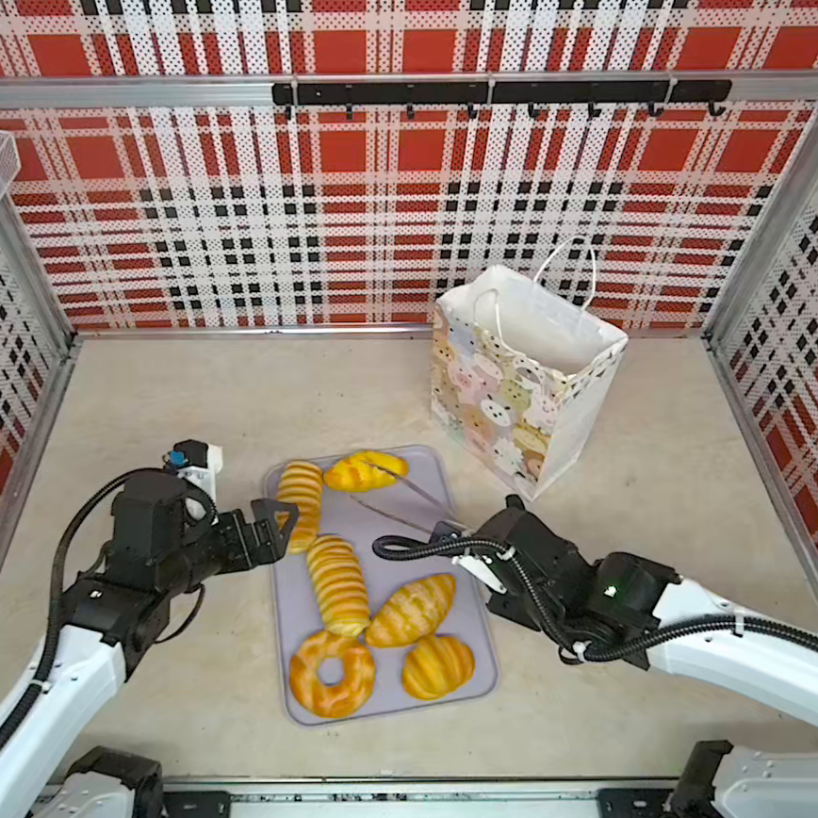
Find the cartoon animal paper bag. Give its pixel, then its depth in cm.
(520, 363), 84.8 cm
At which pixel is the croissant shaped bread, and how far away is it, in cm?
(416, 611), 86.4 cm
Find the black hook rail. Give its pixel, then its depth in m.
(408, 95), 0.900 m
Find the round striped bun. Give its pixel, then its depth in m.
(437, 664), 0.821 m
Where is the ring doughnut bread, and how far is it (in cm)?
(356, 661), 84.6 cm
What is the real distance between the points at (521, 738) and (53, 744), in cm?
54.0
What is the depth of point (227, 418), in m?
1.13
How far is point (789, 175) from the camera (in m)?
1.02
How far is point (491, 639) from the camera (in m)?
0.88
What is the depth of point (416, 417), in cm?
111.5
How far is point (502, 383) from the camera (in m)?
0.91
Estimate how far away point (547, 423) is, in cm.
88.4
